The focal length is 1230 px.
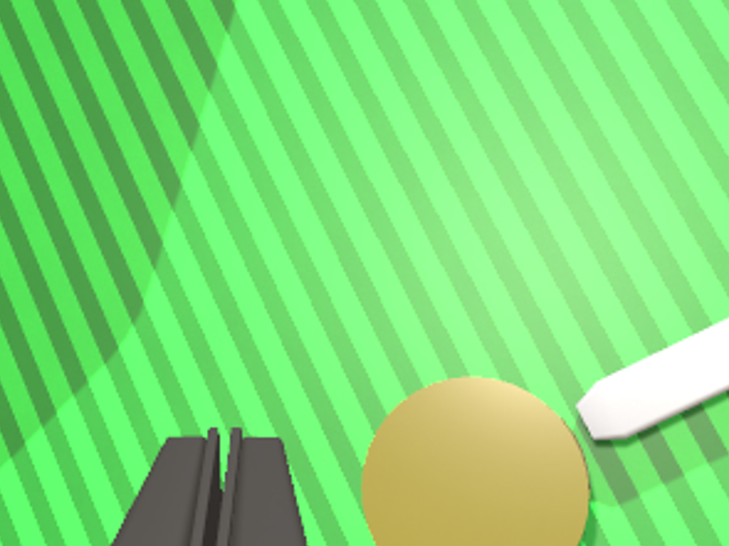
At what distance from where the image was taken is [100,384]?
0.289 m

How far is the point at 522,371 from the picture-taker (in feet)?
0.892

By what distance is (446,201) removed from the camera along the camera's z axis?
28.0 centimetres

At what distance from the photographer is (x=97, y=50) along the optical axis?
0.301 metres

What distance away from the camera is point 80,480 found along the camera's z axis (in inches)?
11.29

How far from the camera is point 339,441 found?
0.277 meters

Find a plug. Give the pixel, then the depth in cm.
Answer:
(688, 374), 25.4 cm

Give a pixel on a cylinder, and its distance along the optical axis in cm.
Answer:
(475,492), 23.0 cm

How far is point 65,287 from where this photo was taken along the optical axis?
0.294 metres
